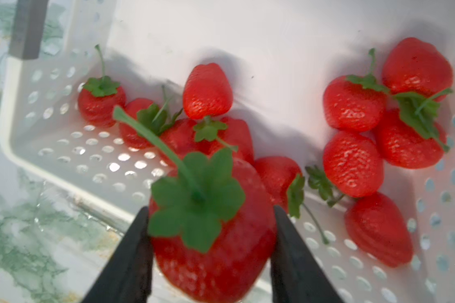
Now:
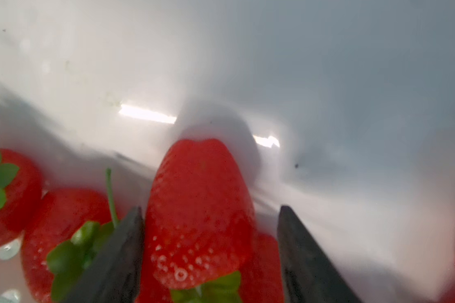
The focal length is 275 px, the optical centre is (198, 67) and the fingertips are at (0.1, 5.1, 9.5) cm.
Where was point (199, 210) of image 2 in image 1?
[210, 87]
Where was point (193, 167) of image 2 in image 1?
[206, 72]
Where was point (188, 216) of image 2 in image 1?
[205, 89]
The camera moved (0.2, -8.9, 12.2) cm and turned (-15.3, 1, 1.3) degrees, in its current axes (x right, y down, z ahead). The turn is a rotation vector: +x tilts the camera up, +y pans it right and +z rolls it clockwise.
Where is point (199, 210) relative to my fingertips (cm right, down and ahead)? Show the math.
Same point in image 1: (210, 87)
Lens distortion: small
With the camera's turn undone = (210, 87) rotated by (15.3, -1, -1.3) degrees = (205, 13)
Disparity in y = 13 - 210 = -197 px
Pixels from centre = 13 - 67 = -54 px
Depth = (focal length * move down - pixels from centre * move ahead) / disparity = (275 * (-8.9) - (-54) * 12.2) / (-197) = (-2447.5 - (-658.8)) / (-197) = -1788.7 / (-197) = 9.1 cm
Right of the camera ~ 0.0 cm
Down from the camera ~ 4.4 cm
From the fingertips = (right, down, depth) - fingertips = (0.0, 4.4, 9.1) - (0.1, 5.1, 9.5) = (-0.1, -0.7, -0.4) cm
Would the fingertips close on that exact spot? yes
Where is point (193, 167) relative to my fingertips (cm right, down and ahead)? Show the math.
Same point in image 1: (206, 72)
Lens distortion: small
With the camera's turn undone = (206, 72) rotated by (15.3, -1, -1.3) degrees = (201, -3)
Disparity in y = -3 - 167 = -170 px
Pixels from centre = -3 - 67 = -70 px
Depth = (focal length * move down - pixels from centre * move ahead) / disparity = (275 * (-8.9) - (-70) * 12.2) / (-170) = (-2447.5 - (-854)) / (-170) = -1593.5 / (-170) = 9.4 cm
Right of the camera ~ -0.2 cm
Down from the camera ~ 3.2 cm
From the fingertips = (right, down, depth) - fingertips = (-0.2, 3.2, 9.4) - (0.1, 5.1, 9.5) = (-0.3, -1.9, -0.1) cm
Would the fingertips close on that exact spot? maybe
